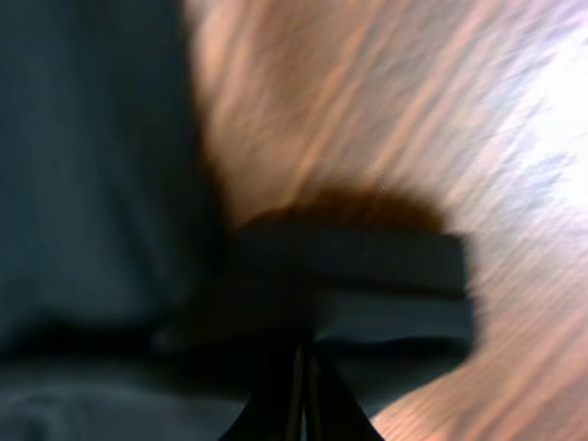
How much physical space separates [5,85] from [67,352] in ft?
0.283

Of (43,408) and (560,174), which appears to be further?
(43,408)

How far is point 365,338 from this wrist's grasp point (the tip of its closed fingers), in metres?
0.024

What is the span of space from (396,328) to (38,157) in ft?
0.339

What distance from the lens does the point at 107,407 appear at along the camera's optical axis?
0.141m

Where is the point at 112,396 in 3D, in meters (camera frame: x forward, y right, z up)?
(0.137, -0.062, -0.060)

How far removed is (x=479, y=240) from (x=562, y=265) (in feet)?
0.082

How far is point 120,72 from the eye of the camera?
3.49 inches

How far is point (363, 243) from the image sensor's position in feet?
0.344

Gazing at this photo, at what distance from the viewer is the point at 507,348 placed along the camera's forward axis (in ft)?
0.409

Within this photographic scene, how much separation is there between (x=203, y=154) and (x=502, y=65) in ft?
0.229

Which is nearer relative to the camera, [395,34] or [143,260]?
[395,34]

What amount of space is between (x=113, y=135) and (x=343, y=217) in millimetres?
60

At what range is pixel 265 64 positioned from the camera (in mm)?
87

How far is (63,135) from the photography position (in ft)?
0.318

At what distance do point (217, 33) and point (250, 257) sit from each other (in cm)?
5.7

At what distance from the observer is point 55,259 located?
0.380 ft

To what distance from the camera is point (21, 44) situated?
87mm

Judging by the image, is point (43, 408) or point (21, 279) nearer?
point (21, 279)

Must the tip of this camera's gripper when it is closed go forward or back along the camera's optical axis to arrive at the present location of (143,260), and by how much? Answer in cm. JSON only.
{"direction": "forward", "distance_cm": 1.8}

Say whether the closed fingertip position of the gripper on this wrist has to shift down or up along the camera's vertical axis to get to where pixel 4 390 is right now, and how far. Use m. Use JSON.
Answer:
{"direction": "down", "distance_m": 0.026}

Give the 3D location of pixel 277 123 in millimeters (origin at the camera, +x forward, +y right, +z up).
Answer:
(94, -4, 23)

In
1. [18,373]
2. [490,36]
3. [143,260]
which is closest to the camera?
[490,36]

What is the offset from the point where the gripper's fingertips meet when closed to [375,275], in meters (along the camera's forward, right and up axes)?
(0.011, 0.019, 0.019)

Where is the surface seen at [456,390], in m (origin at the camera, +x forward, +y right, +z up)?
(0.139, 0.058, -0.061)

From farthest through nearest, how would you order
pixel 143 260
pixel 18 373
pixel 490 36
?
pixel 18 373
pixel 143 260
pixel 490 36

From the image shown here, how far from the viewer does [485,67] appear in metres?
0.081
